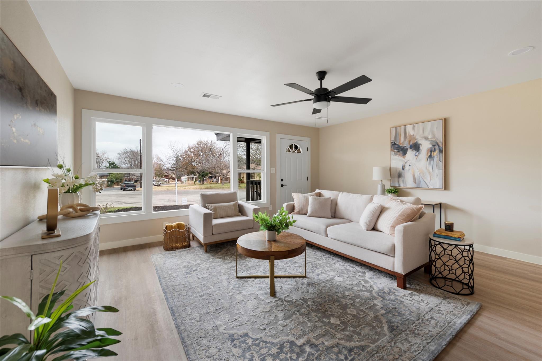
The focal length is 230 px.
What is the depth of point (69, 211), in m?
1.778
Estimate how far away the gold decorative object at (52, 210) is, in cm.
139.5
